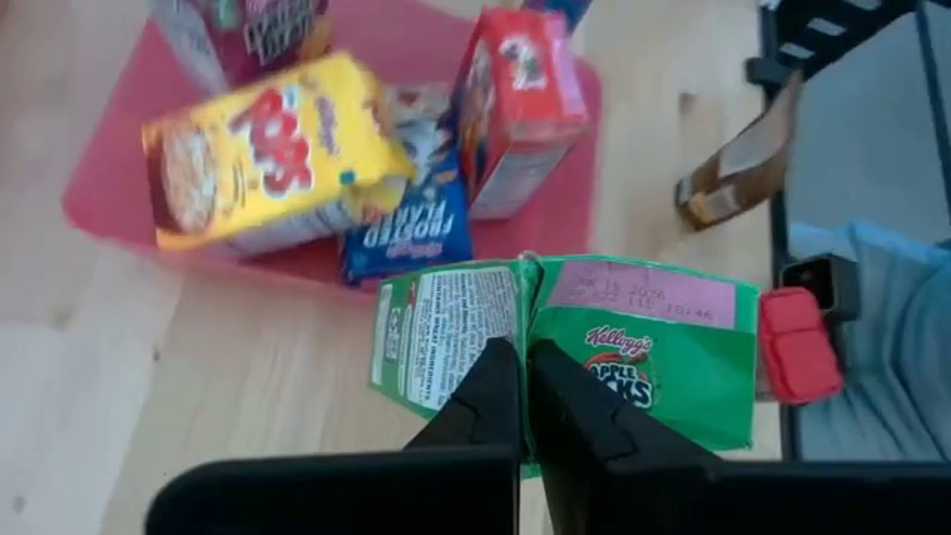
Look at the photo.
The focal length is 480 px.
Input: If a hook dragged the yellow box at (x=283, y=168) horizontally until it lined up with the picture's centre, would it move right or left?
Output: Right.
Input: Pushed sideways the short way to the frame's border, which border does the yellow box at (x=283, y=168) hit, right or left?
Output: Left.
